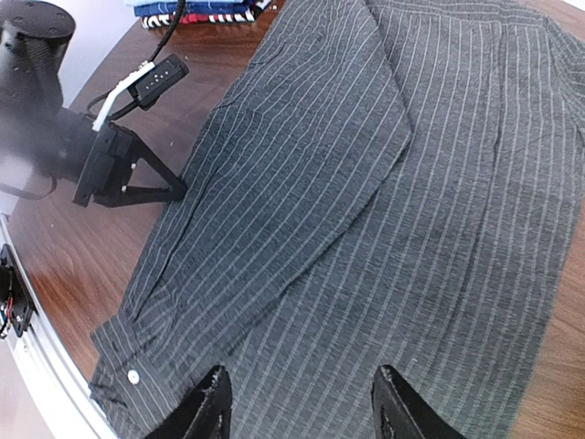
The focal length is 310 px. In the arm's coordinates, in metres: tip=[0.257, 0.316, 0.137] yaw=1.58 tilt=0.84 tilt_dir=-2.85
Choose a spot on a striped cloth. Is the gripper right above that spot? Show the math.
Striped cloth: pixel (378, 212)
Where the gripper would land: (354, 356)
Error right in the image ≈ 0.025 m
Error up in the image ≈ 0.103 m
Image right, in the arm's axes = (cos(yaw), sin(yaw)) = (cos(1.58), sin(1.58)) = (-0.009, 1.000)
Image up, in the arm's axes = (-sin(yaw), cos(yaw)) = (-1.000, -0.009)
Move = error right × image right + error up × image up = 0.025 × (-0.009, 1.000) + 0.103 × (-1.000, -0.009) = (-0.103, 0.024) m
Goal = tip + move = (0.257, 0.316) + (-0.103, 0.024) = (0.154, 0.340) m
Distance to move = √((-0.103)² + 0.024²) = 0.106 m
Lined up (within 0.02 m)? 0.106 ≥ 0.02, so no
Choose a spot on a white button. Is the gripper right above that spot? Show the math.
White button: pixel (132, 375)
Where the gripper would land: (354, 356)
Error right in the image ≈ -0.203 m
Error up in the image ≈ -0.032 m
Image right, in the arm's axes = (cos(yaw), sin(yaw)) = (cos(1.58), sin(1.58)) = (-0.009, 1.000)
Image up, in the arm's axes = (-sin(yaw), cos(yaw)) = (-1.000, -0.009)
Move = error right × image right + error up × image up = -0.203 × (-0.009, 1.000) + (-0.032) × (-1.000, -0.009) = (0.034, -0.203) m
Goal = tip + move = (0.257, 0.316) + (0.034, -0.203) = (0.291, 0.113) m
Distance to move = √(0.034² + (-0.203)²) = 0.206 m
Lined up (within 0.02 m)? 0.206 ≥ 0.02, so no
